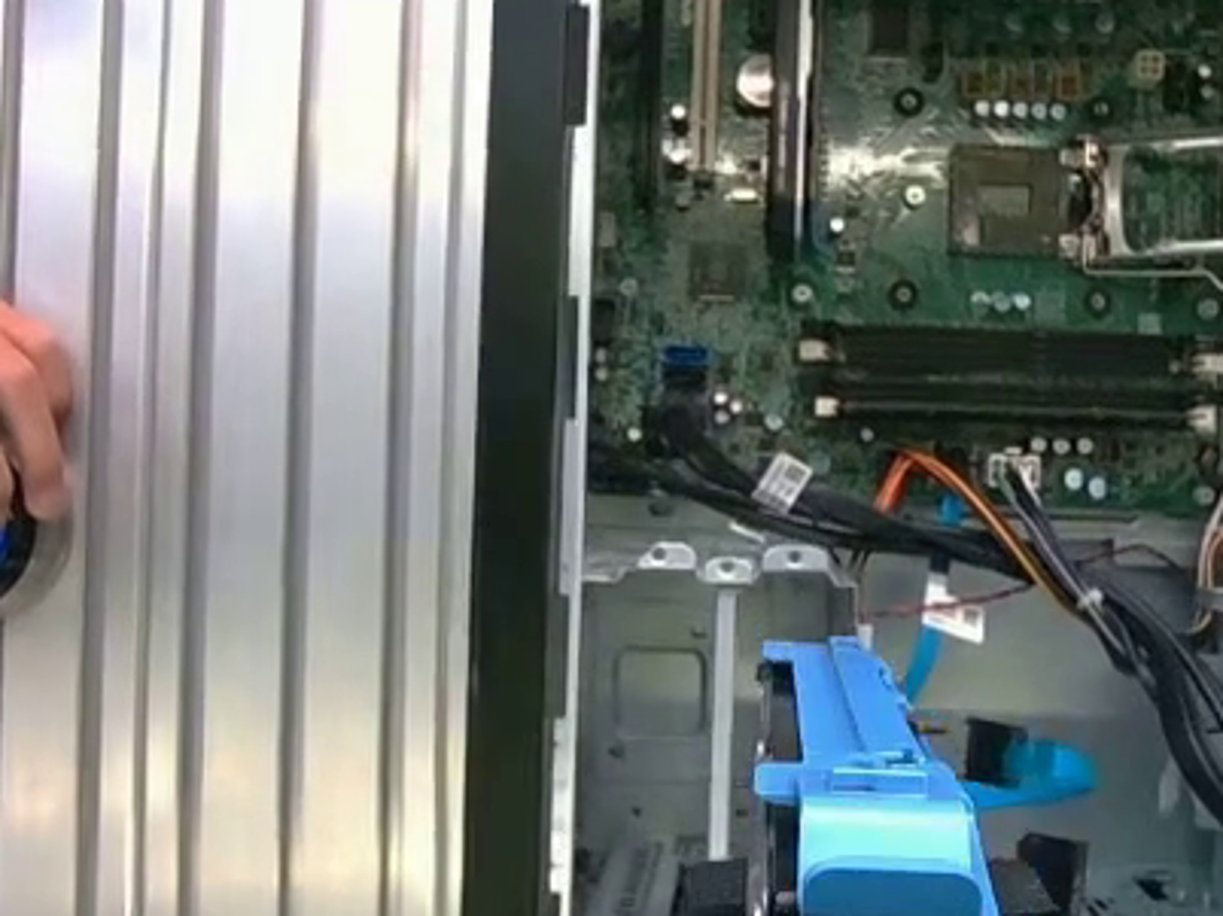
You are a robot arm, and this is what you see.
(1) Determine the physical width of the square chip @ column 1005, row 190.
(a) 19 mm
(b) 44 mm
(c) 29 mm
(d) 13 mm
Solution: b
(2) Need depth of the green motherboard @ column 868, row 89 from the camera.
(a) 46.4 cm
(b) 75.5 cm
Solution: a
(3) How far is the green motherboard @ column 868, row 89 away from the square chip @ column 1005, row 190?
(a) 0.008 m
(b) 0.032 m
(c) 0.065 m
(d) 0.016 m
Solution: c
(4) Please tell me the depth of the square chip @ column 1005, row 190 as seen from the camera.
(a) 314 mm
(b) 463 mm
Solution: b
